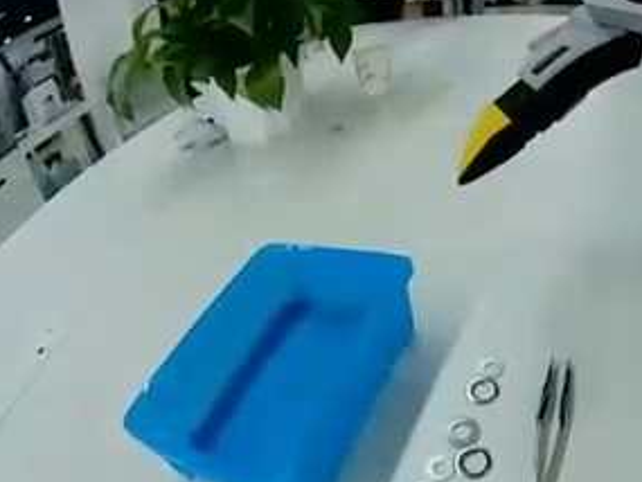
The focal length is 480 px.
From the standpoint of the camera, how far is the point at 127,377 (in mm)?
362

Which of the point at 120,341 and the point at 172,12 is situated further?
the point at 172,12

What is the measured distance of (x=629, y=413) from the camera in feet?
0.66

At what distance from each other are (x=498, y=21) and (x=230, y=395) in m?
1.47

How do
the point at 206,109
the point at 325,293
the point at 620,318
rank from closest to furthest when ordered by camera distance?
the point at 620,318, the point at 325,293, the point at 206,109

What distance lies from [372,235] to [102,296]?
307 millimetres

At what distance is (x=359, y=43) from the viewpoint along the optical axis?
1.37 m

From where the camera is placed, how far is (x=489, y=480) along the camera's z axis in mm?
201

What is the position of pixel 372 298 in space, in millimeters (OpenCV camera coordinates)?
(35, 38, 316)

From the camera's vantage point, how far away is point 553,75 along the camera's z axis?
0.754 feet

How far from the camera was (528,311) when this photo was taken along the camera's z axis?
0.954 ft

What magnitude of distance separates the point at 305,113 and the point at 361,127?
0.552 ft

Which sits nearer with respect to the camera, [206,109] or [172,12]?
[172,12]

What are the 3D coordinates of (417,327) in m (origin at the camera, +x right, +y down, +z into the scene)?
(0.065, 0.058, 0.309)

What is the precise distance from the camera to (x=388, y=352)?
0.899 feet

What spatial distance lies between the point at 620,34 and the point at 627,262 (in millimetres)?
181

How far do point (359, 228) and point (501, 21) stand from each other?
4.169 ft

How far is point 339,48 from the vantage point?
682mm

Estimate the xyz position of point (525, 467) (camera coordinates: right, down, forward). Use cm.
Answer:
(9.9, 11.2, 20.0)

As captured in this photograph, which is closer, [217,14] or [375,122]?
[217,14]

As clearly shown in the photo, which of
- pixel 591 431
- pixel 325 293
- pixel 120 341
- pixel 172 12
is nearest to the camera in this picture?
pixel 591 431

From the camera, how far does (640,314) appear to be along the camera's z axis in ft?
0.84

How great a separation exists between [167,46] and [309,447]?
61.5cm
